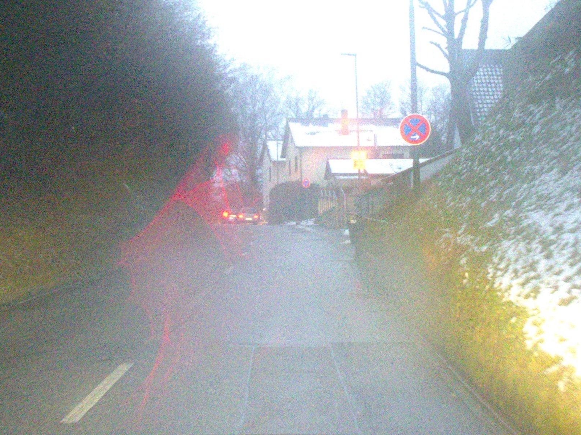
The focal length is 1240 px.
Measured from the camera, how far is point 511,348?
899 cm

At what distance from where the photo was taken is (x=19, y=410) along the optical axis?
30.5ft

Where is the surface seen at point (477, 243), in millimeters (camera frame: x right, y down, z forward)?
(1964, 273, 13098)

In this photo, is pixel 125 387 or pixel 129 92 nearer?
pixel 125 387

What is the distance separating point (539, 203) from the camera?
1168 cm

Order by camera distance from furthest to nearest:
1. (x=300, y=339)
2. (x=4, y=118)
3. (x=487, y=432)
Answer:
1. (x=4, y=118)
2. (x=300, y=339)
3. (x=487, y=432)

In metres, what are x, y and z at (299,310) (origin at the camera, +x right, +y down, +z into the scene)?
(0.12, 1.31, 17.61)

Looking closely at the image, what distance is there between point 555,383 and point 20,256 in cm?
1481

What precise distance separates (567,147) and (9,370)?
5.86 meters

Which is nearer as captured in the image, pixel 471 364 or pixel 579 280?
pixel 579 280

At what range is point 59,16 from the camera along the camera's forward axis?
20.7 metres

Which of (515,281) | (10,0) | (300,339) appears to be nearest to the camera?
(515,281)

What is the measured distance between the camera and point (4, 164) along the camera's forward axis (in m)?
28.2

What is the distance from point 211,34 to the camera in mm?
29194

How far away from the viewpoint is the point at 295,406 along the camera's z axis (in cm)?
929

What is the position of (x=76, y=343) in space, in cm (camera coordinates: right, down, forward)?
(-237, 138, 1376)

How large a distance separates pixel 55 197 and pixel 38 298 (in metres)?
9.02

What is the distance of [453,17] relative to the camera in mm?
27481

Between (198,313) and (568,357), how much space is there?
990 cm

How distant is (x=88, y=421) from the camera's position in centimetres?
866

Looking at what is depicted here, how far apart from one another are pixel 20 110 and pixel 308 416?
66.3 ft

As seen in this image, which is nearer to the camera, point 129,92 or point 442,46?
point 442,46

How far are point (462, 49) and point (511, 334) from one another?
19.1 metres
